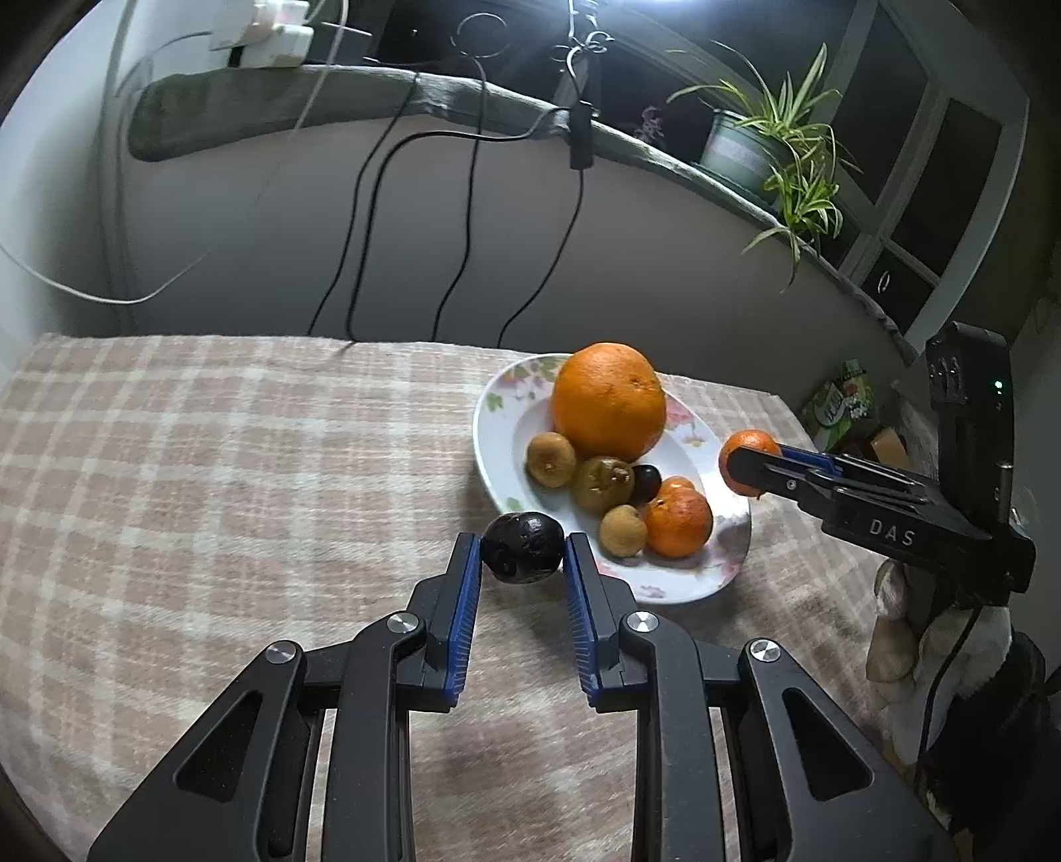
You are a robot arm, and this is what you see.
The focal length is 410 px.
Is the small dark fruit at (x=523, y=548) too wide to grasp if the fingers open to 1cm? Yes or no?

yes

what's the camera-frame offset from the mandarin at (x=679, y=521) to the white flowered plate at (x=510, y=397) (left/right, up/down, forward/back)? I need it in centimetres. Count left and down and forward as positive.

8.6, -6.5, 4.1

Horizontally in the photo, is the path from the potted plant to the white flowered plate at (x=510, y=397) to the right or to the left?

left

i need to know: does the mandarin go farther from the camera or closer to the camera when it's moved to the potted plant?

farther

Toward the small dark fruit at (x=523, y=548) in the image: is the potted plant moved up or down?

down

